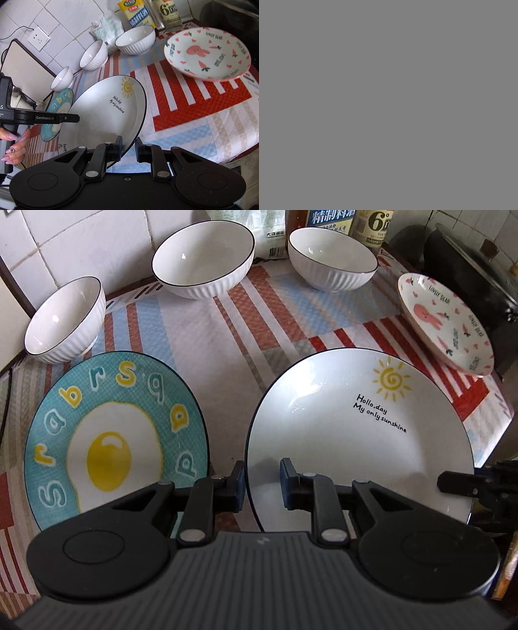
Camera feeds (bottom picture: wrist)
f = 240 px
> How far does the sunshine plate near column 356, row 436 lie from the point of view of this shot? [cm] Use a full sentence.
The depth at the sunshine plate near column 356, row 436 is 20.1 centimetres.
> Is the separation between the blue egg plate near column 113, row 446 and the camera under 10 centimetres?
No
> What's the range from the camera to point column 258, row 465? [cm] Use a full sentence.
Relative to the camera, point column 258, row 465 sits at a depth of 15.9 centimetres.
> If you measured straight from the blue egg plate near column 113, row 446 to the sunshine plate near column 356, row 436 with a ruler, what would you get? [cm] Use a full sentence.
The distance from the blue egg plate near column 113, row 446 to the sunshine plate near column 356, row 436 is 22.6 centimetres.
